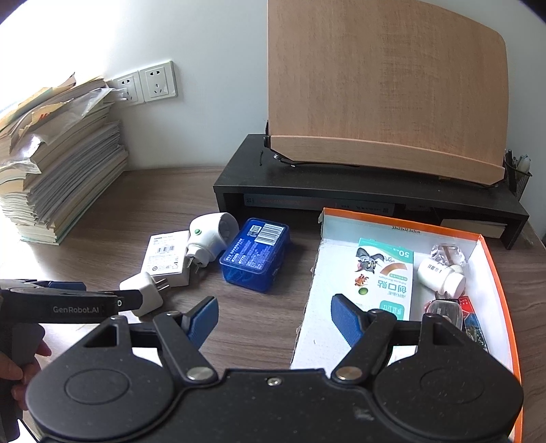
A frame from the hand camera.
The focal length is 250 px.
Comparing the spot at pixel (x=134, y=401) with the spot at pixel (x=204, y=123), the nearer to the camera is the spot at pixel (x=134, y=401).
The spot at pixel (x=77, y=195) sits 402 mm from the camera.
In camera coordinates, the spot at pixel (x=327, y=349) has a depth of 229 mm.
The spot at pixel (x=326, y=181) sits 315 mm from the camera.
